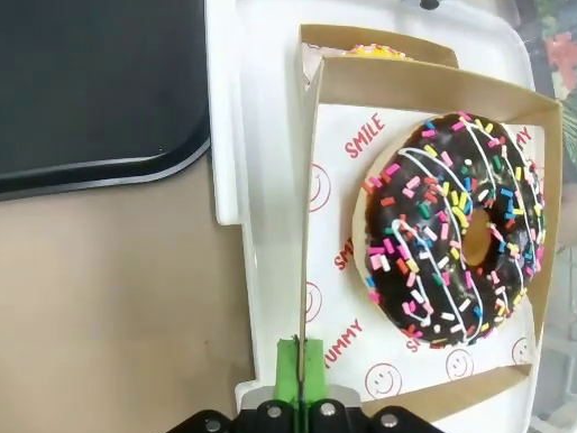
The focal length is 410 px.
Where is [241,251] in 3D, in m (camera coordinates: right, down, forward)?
(-0.028, 0.021, 0.243)

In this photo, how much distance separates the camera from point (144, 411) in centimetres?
22.7

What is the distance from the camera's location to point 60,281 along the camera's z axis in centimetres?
21.5

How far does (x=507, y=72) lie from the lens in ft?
0.96

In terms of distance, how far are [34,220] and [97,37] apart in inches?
4.71

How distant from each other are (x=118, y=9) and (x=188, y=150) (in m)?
0.11

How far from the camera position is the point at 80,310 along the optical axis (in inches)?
8.61

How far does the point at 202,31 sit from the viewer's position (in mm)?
238

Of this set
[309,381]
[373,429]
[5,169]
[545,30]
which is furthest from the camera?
[545,30]

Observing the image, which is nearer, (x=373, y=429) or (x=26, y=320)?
(x=373, y=429)

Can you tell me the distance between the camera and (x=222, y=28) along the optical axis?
0.693 feet

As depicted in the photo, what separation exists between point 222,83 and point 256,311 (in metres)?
0.13

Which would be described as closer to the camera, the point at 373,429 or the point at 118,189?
the point at 373,429

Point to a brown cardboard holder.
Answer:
(430, 88)

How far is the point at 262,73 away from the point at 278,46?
22mm

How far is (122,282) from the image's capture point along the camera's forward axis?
0.738 feet

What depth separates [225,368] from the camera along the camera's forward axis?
0.24m

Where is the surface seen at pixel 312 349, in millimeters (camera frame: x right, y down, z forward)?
(8, 43, 128)
